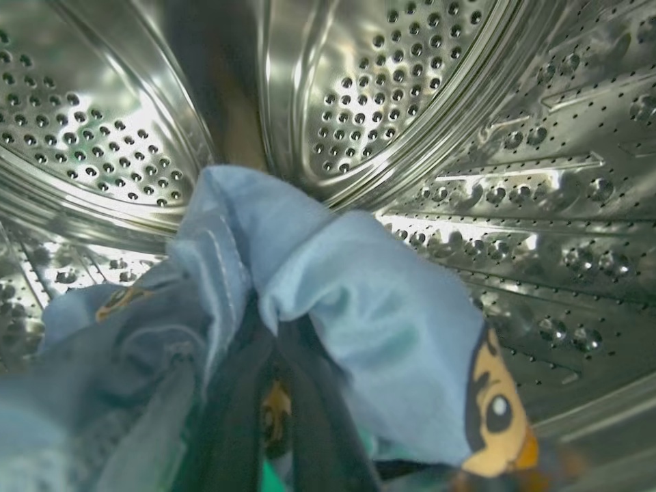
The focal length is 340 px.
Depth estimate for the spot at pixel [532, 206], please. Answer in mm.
Roughly 239 mm.
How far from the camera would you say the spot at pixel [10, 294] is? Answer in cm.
I'd estimate 21.5 cm.
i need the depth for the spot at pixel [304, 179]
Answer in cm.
Estimated at 31.5 cm.
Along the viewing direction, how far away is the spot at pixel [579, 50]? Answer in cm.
Close to 23.0 cm.
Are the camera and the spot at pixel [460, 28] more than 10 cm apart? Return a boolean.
True
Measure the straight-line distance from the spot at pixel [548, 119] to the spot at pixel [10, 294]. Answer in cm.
The distance is about 40.7 cm.
